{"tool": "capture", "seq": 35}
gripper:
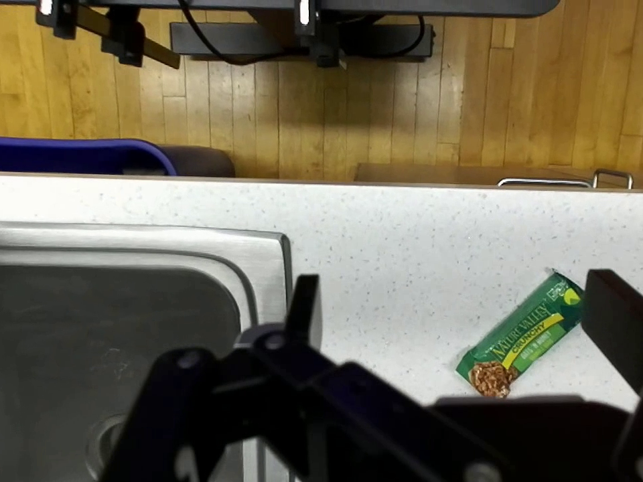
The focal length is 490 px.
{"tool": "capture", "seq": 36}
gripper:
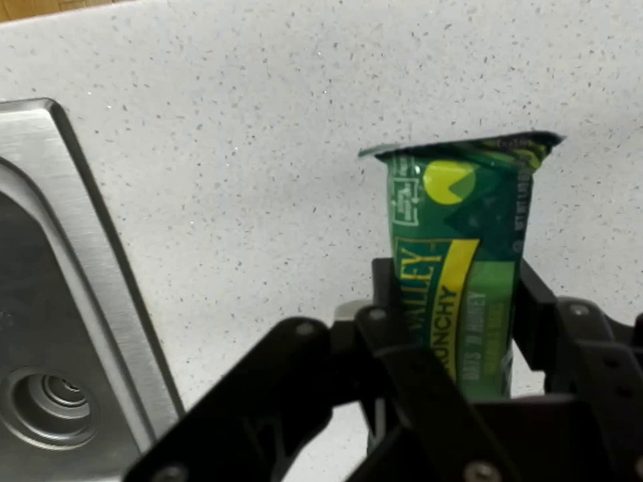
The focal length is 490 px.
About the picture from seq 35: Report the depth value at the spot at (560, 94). 47.2 inches
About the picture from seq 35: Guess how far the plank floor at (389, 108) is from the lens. 48.9 inches
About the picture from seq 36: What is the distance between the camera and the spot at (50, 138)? 12.1 inches
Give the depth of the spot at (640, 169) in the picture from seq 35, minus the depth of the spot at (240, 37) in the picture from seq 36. 37.6 inches
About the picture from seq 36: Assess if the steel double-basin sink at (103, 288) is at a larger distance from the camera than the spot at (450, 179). Yes
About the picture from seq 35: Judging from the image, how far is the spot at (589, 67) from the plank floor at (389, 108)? 20.1 inches
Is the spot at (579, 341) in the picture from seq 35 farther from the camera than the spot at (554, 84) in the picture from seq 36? Yes
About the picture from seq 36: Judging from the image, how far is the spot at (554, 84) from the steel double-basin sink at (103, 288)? 12.6 inches
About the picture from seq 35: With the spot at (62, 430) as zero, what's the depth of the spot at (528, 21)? 20.3 inches
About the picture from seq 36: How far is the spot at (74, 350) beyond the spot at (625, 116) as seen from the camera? 10.1 inches
